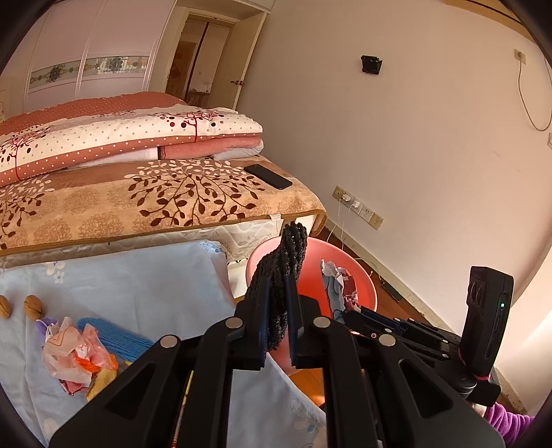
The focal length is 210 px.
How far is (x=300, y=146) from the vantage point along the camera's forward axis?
5.564 feet

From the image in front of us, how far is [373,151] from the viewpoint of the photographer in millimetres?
1218

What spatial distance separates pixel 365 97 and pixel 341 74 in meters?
0.308

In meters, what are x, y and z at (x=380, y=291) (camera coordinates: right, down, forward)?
(0.620, 0.383, 1.121)

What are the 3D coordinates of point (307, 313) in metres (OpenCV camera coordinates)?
(0.014, 0.037, 0.087)

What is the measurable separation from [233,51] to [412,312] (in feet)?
11.527

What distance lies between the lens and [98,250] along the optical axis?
336 millimetres

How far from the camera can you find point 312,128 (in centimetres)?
156.6

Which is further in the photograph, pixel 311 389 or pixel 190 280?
pixel 311 389

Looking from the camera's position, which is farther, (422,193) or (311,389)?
(422,193)

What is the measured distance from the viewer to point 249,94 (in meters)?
2.138

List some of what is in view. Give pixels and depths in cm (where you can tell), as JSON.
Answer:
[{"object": "blue foam net", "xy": [114, 336]}, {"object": "wrapper", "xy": [340, 286], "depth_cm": 20.5}, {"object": "pink plastic bag", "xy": [74, 352]}, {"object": "leaf-pattern blanket", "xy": [155, 196], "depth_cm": 41.6}, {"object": "light blue tablecloth", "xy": [121, 276], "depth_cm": 24.7}, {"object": "pink bin", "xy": [366, 283], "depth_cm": 35.4}]

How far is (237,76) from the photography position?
216.3 centimetres

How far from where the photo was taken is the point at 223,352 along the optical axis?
60 millimetres

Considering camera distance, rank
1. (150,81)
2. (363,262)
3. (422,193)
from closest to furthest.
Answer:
(422,193) → (363,262) → (150,81)

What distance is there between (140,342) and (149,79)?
8.494ft

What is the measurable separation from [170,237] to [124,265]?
16.5cm

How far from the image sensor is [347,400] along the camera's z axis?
4.0 cm
